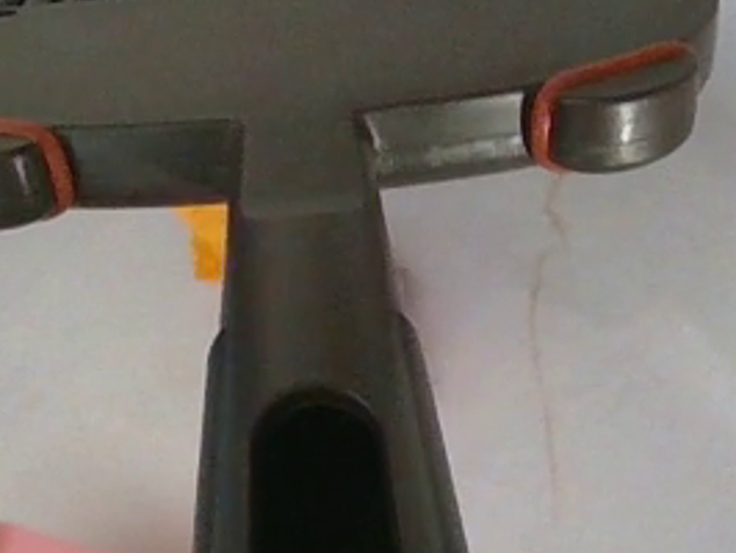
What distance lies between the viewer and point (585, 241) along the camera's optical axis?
304 mm

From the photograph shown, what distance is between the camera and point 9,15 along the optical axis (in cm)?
18.8

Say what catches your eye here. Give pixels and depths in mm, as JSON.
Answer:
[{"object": "dark grey plastic brush", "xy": [289, 45], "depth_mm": 166}]

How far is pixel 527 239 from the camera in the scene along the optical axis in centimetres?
31.1

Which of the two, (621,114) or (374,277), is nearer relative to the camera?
(374,277)

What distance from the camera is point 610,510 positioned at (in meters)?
0.29

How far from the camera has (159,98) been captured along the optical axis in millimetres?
157

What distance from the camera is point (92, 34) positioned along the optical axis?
177 millimetres

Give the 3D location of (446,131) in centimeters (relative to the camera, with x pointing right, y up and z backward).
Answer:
(1.1, 2.0, -15.3)

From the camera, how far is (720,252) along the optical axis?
0.29 metres

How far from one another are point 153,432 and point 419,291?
10.7 centimetres

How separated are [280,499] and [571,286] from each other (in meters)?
0.23

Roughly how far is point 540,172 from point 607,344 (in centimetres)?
5.2

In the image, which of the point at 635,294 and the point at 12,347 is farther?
the point at 12,347

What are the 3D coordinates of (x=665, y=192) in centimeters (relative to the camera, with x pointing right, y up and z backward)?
(8.0, 2.2, -29.5)

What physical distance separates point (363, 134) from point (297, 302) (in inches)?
1.78

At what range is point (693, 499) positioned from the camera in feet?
0.93

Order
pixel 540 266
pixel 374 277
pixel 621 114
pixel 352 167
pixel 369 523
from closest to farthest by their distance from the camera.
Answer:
1. pixel 369 523
2. pixel 374 277
3. pixel 352 167
4. pixel 621 114
5. pixel 540 266
